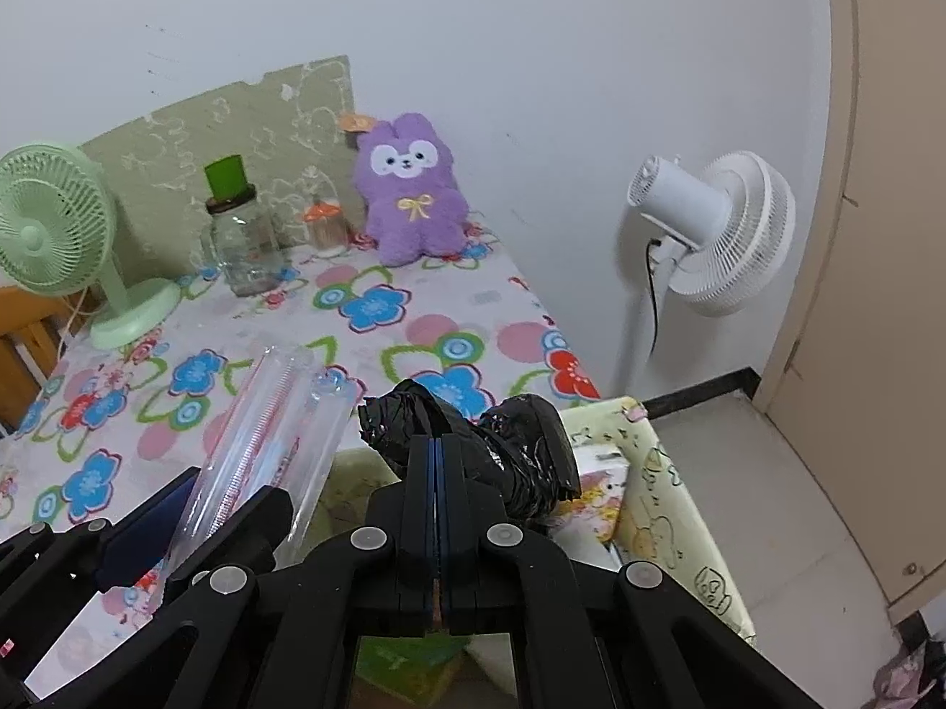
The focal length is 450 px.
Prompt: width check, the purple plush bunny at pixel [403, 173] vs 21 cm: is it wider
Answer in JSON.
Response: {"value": false}

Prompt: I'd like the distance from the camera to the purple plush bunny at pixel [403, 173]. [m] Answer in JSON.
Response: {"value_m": 0.552}

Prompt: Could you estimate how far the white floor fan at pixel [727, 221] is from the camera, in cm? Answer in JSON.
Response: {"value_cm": 55.3}

